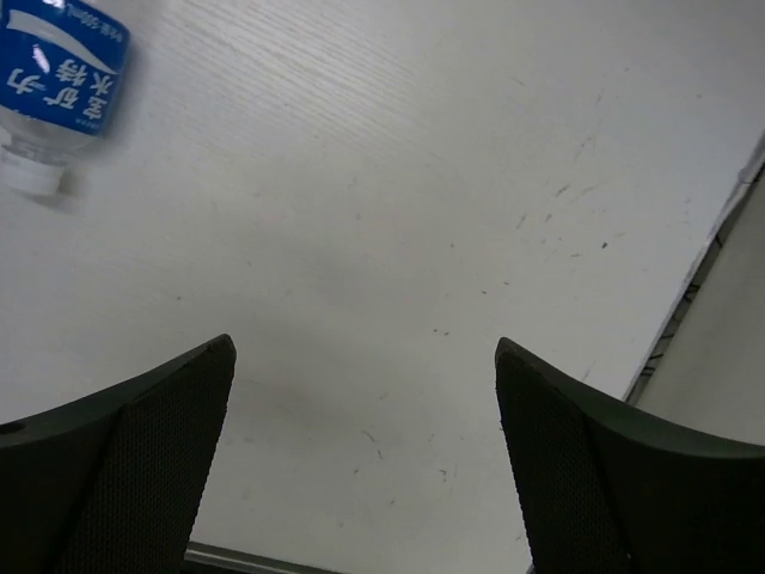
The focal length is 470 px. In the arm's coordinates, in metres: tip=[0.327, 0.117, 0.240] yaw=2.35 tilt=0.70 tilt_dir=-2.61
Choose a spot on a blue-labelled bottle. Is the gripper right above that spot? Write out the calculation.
Blue-labelled bottle: pixel (57, 84)
Spot straight below the gripper: (316, 256)
Error right in the image: about -0.145 m
Error up in the image: about 0.107 m
Image right, in the arm's axes = (cos(yaw), sin(yaw)) = (cos(2.35), sin(2.35)) = (-0.703, 0.711)
Image up, in the arm's axes = (-sin(yaw), cos(yaw)) = (-0.711, -0.703)
Move = error right * image right + error up * image up = -0.145 * (-0.703, 0.711) + 0.107 * (-0.711, -0.703) = (0.026, -0.178) m
Target = tip + move = (0.327, 0.117) + (0.026, -0.178) = (0.353, -0.061) m
Length of the move = sqrt(0.026^2 + (-0.178)^2) = 0.180 m
Lined up (within 0.02 m)? 0.180 >= 0.02, so no
